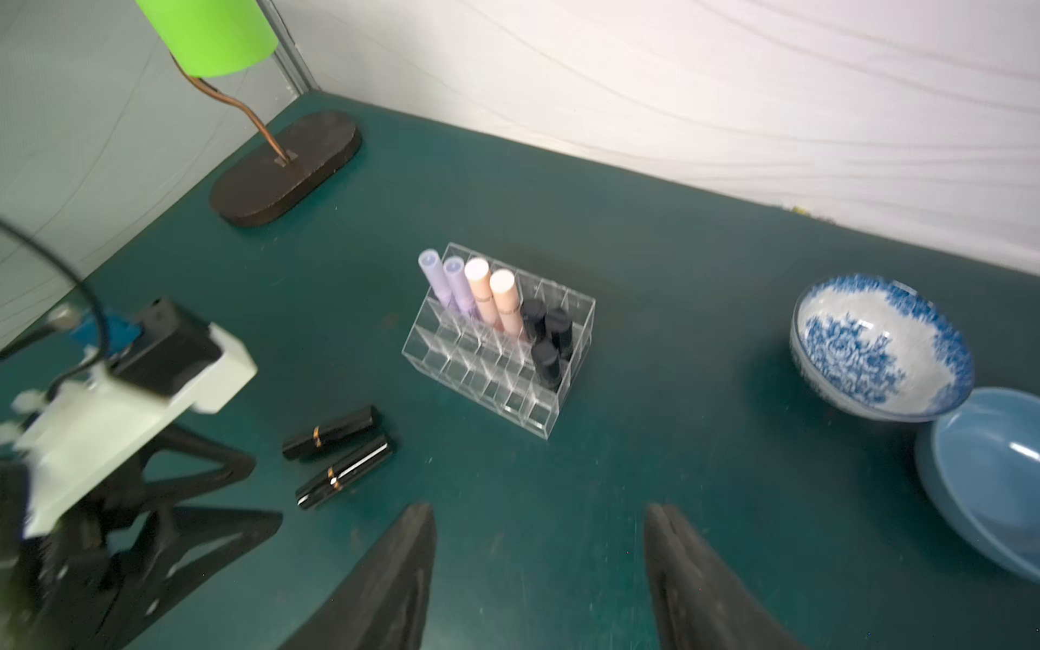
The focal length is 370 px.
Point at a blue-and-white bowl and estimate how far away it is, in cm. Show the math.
Location: (878, 349)
Endpoints: (871, 420), (895, 280)
Apparent span = √((895 − 871)² + (420 − 280)²) = 142 px
Actual span ≈ 11.6 cm
Distance from the camera = focal length × actual span / apparent span = 370 × 11.6 / 142 = 30.2 cm
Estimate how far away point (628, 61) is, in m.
0.403
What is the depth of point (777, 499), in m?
0.285
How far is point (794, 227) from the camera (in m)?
0.412
